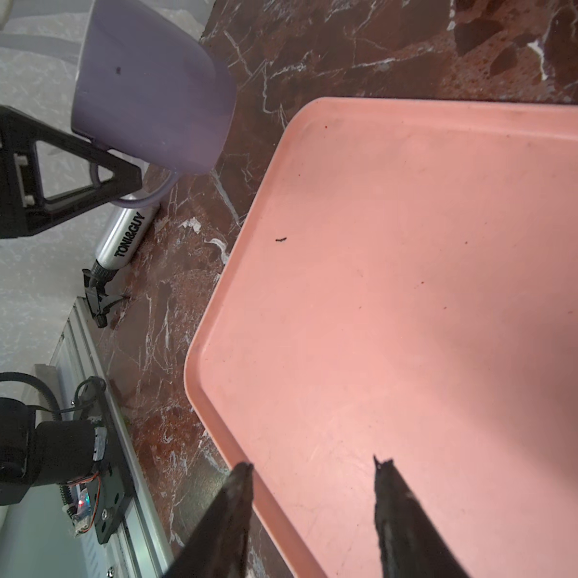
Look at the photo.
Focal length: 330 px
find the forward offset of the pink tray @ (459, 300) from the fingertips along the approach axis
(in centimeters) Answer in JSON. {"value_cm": 9.1}
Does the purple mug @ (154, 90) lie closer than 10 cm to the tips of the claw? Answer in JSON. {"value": false}
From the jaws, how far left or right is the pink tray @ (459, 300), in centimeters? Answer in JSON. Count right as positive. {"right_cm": 8.2}
